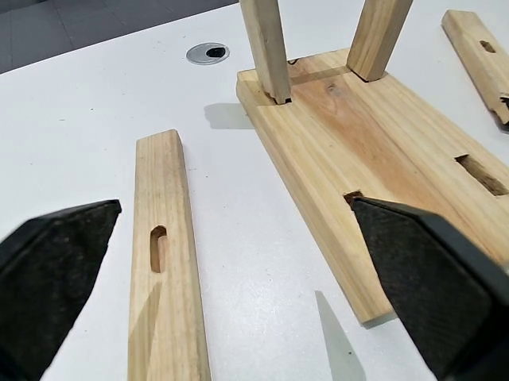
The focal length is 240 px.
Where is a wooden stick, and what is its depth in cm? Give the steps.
Position in the image: (382, 16)
Opposite edges: (357, 27), (395, 42)
Size in the image = √((395 - 357)² + (42 - 27)²) = 41 px
Actual size ≈ 3.7 cm
Depth = focal length · actual size / size in the image = 240 · 3.7 / 41 = 21.7 cm
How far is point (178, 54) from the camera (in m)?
0.339
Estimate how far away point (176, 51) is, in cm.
34.3
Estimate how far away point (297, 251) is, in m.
0.166
